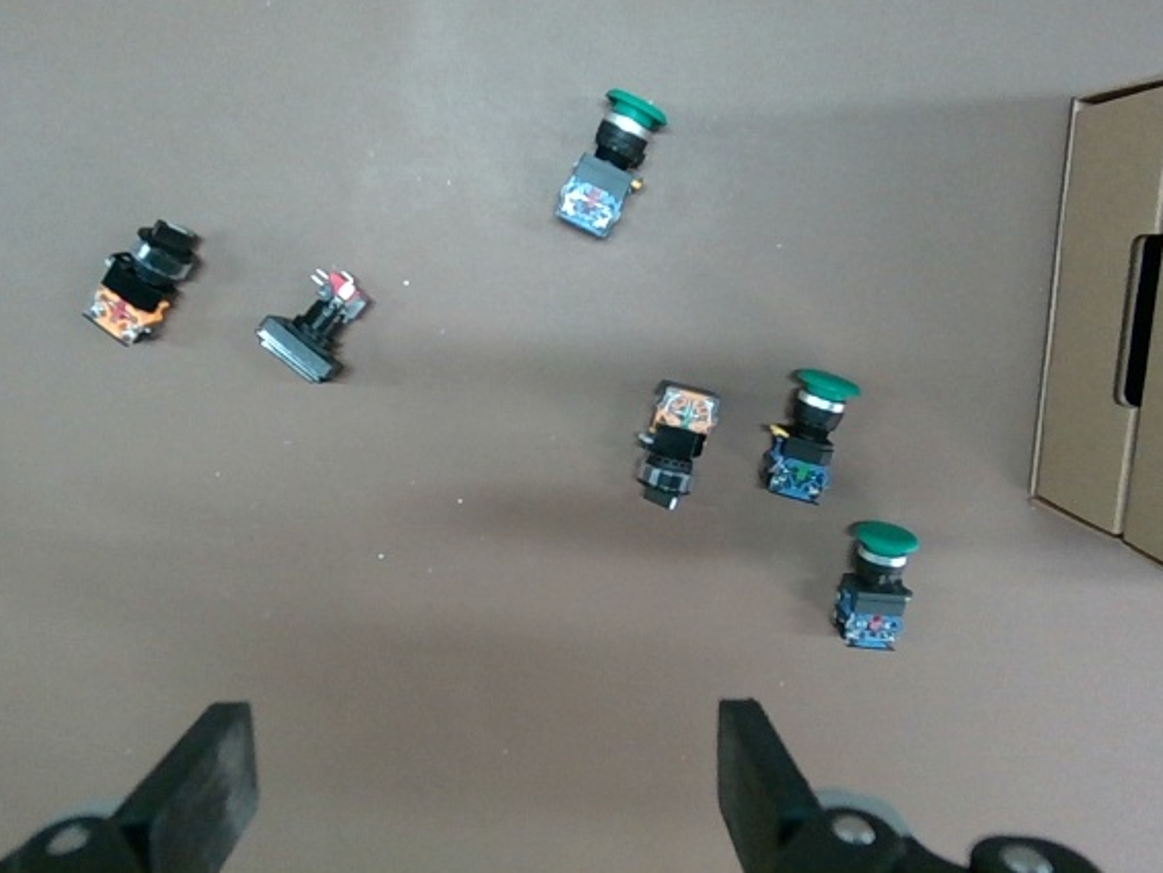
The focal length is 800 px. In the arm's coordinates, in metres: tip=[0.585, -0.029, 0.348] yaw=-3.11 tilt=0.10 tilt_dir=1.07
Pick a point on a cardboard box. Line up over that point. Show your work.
Cardboard box: pixel (1112, 418)
Spot straight below the gripper: (541, 417)
Offset right in the image ≈ 0.316 m
Offset up in the image ≈ 0.012 m
Image right, in the arm's axes = (cos(yaw), sin(yaw)) = (cos(-3.11), sin(-3.11)) = (-1.000, -0.032)
Image up, in the arm's axes = (-sin(yaw), cos(yaw)) = (0.032, -1.000)
Move = offset right * image right + offset up * image up = 0.316 * (-1.000, -0.032) + 0.012 * (0.032, -1.000) = (-0.316, -0.022) m
Target = tip + move = (0.585, -0.029) + (-0.316, -0.022) = (0.269, -0.051) m
Distance to move = sqrt((-0.316)^2 + (-0.022)^2) = 0.317 m
Lined up to begin with (within 0.02 m)? 0.317 >= 0.02, so no
